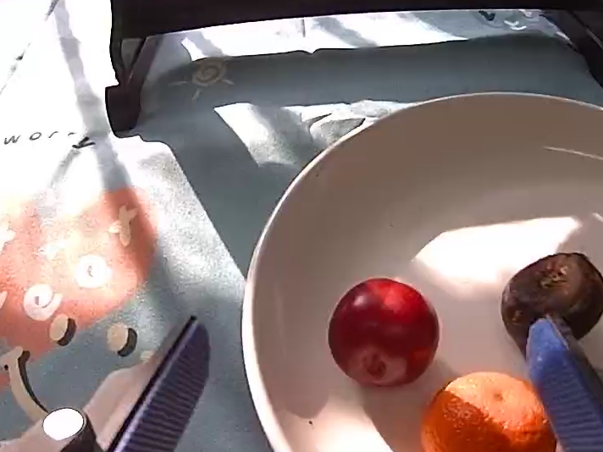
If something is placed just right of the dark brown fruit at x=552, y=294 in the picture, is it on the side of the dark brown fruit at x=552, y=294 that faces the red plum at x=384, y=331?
No
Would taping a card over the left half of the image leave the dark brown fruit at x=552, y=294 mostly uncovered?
Yes
